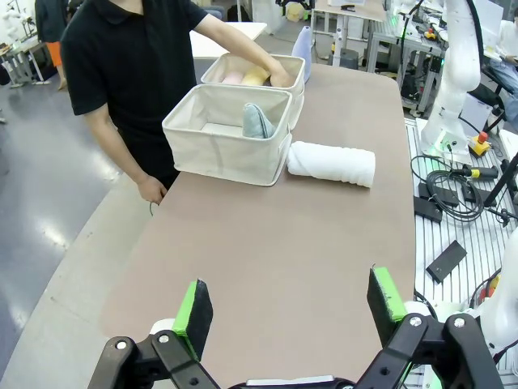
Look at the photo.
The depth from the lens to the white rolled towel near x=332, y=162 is 65.9cm.
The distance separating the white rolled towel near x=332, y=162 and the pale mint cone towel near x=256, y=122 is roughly 19.8cm.
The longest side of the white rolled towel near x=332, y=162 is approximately 20.8cm.
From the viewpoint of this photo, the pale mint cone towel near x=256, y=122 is 59.9cm away.
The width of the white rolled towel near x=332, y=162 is 7.9cm.
